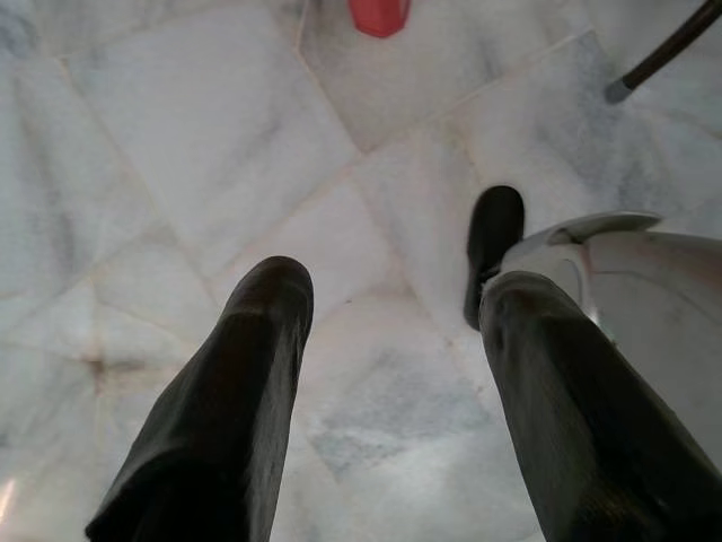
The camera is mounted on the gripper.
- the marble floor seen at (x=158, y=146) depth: 25.0 inches
